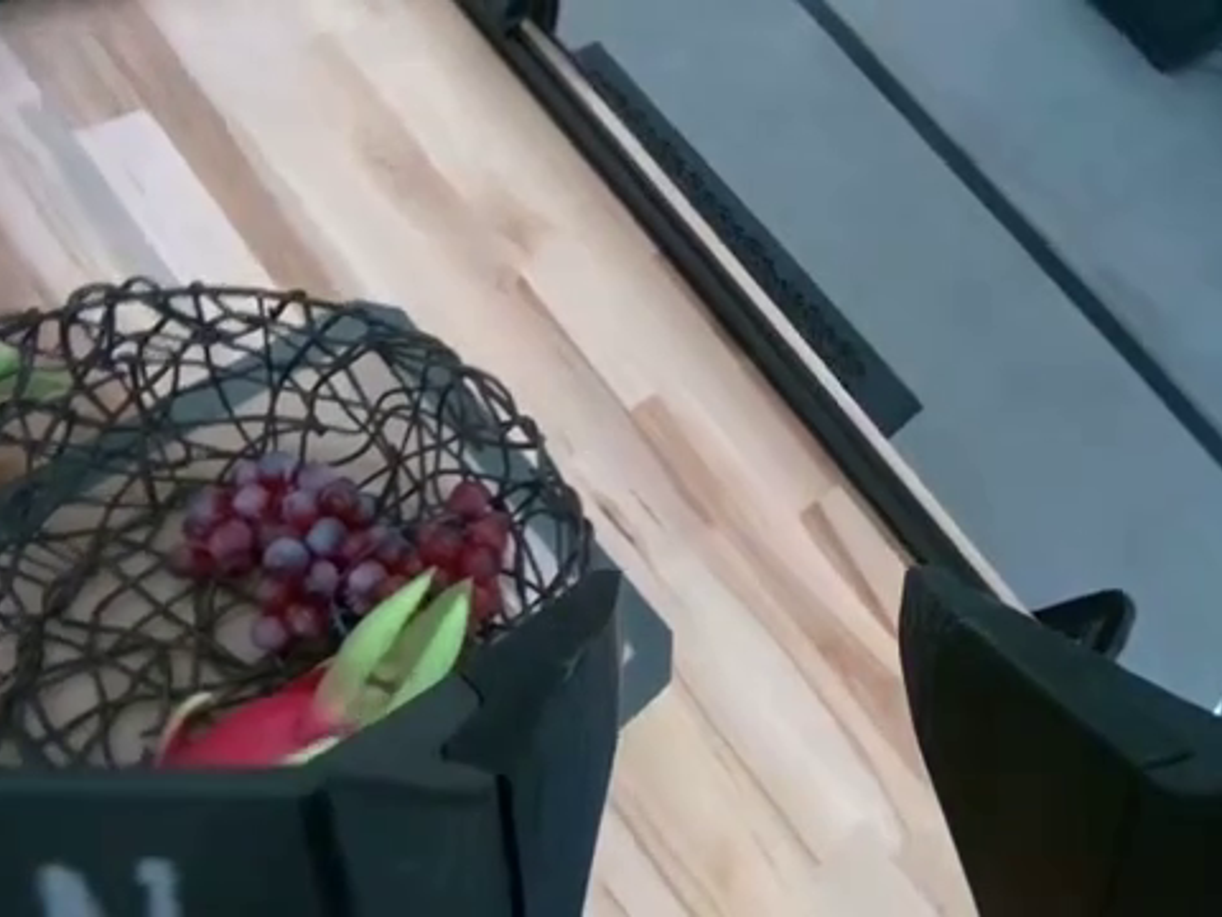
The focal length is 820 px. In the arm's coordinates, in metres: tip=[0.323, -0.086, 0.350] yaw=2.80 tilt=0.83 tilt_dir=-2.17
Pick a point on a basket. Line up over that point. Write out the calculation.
Basket: at (44, 632)
Spot straight below the gripper: (525, 779)
Offset right in the image ≈ -0.235 m
Offset up in the image ≈ 0.060 m
Image right, in the arm's axes = (cos(yaw), sin(yaw)) = (cos(2.80), sin(2.80)) = (-0.942, 0.335)
Image up, in the arm's axes = (-sin(yaw), cos(yaw)) = (-0.335, -0.942)
Move = offset right × image right + offset up × image up = -0.235 × (-0.942, 0.335) + 0.060 × (-0.335, -0.942) = (0.201, -0.135) m
New position = tip + move = (0.323, -0.086) + (0.201, -0.135) = (0.524, -0.221) m
Length of the move = √(0.201² + (-0.135)²) = 0.242 m
Lined up before moving (within 0.02 m)? 0.242 ≥ 0.02, so no
